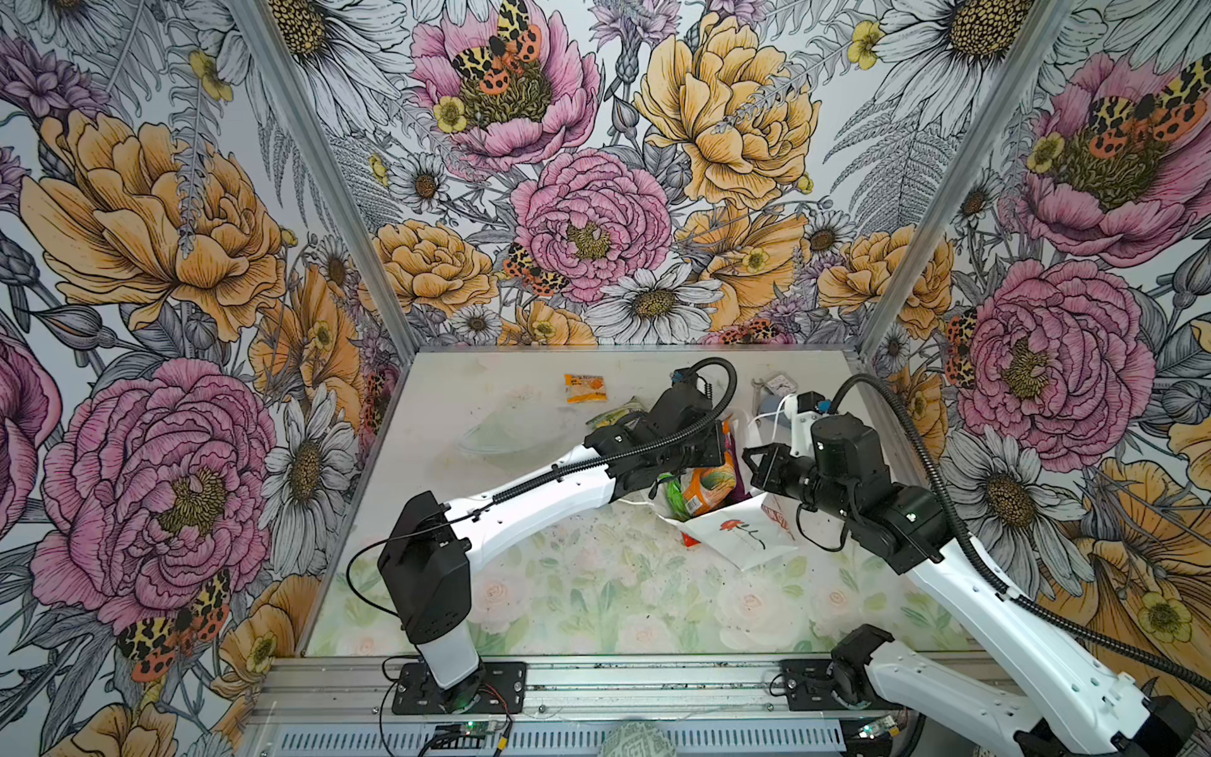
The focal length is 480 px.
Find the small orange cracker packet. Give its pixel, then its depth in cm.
(579, 387), 112.2 cm
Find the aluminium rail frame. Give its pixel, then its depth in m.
(725, 706), 0.748 m
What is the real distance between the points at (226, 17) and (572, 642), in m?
1.071
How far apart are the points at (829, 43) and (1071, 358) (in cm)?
61.8
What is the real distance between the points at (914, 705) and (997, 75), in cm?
98.4
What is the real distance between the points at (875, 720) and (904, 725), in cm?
3.9
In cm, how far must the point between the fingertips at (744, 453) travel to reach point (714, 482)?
6.7
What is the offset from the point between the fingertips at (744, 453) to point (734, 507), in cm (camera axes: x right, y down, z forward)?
-3.1, 6.8, -6.6
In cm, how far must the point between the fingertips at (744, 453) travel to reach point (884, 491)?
22.5
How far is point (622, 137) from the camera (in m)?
0.878
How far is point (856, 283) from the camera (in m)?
1.137
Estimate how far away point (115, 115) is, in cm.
53.1
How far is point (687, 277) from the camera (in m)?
1.105
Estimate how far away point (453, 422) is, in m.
1.072
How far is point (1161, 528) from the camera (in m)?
0.606
